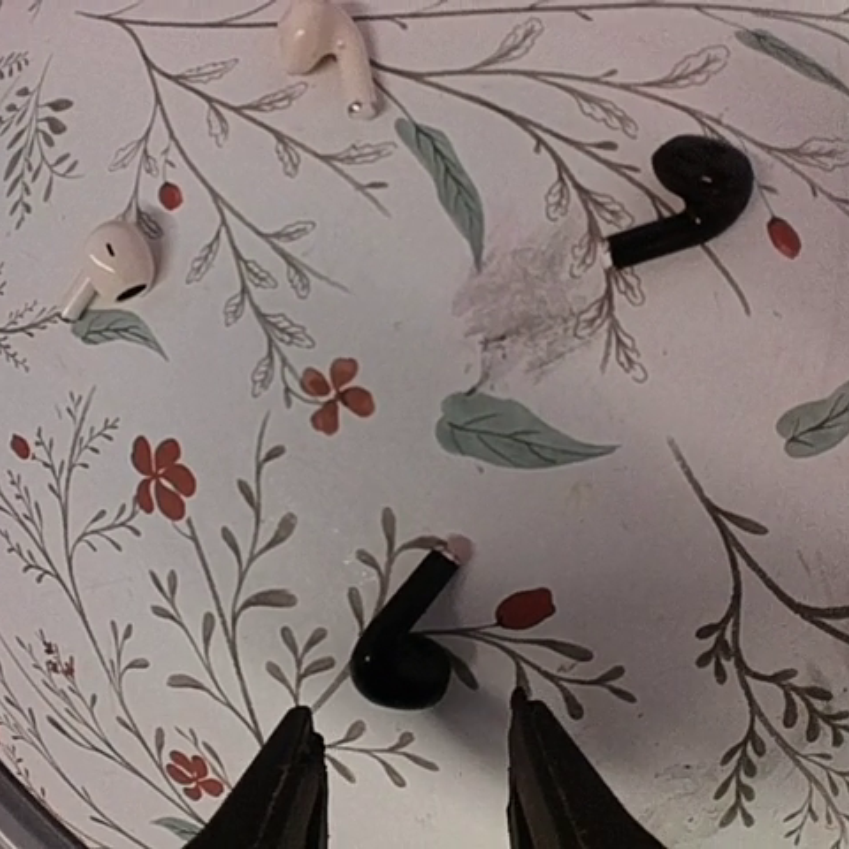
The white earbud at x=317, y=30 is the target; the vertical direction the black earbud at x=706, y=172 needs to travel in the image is up.
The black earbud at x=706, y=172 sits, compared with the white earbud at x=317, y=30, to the right in the photo.
